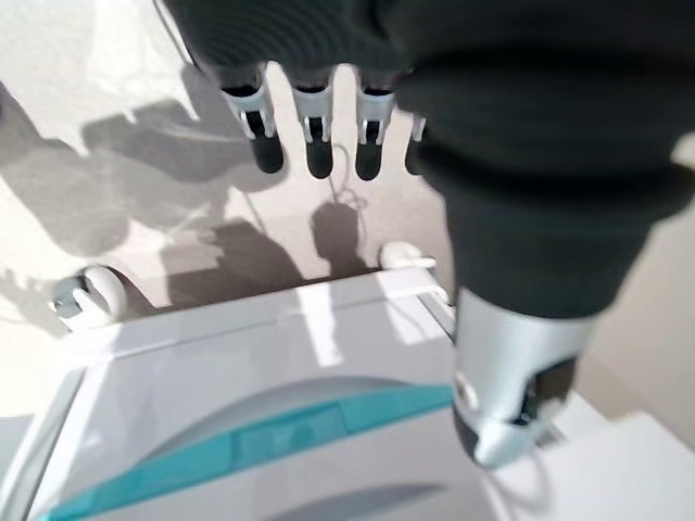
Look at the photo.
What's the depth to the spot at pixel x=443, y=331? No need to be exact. 42 centimetres
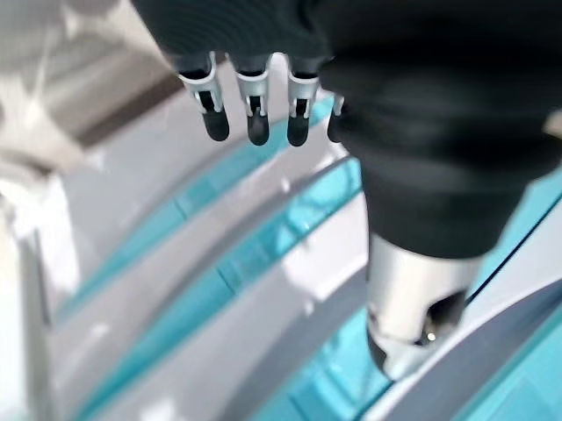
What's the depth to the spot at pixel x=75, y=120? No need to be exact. 44 centimetres
